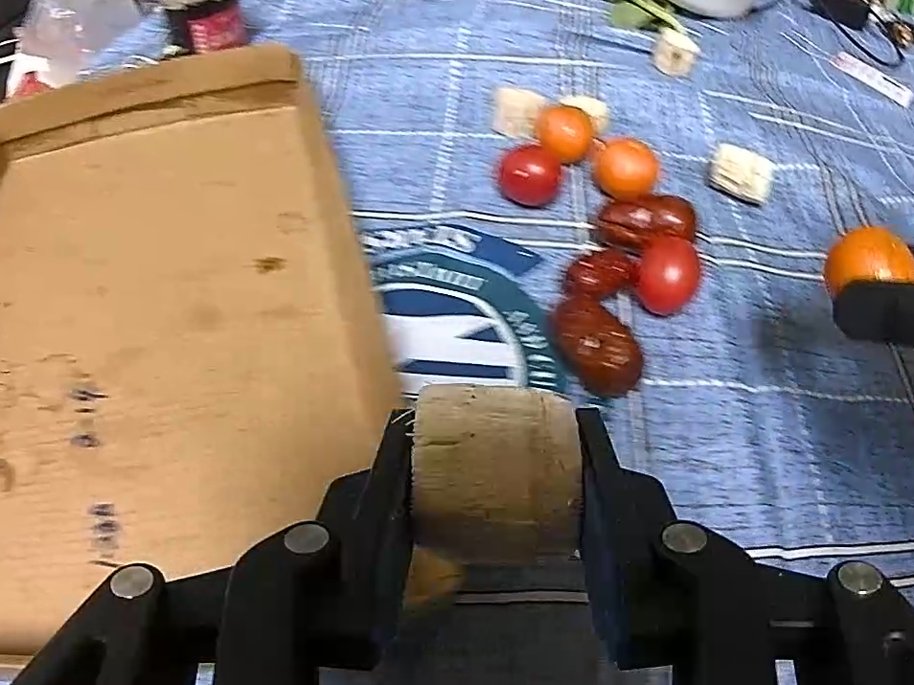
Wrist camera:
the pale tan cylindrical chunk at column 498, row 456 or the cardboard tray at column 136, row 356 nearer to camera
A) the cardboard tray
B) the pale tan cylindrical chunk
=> B
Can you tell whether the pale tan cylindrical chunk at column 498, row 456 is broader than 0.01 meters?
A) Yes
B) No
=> A
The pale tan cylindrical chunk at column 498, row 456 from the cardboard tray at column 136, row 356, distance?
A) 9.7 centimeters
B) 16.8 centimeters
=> B
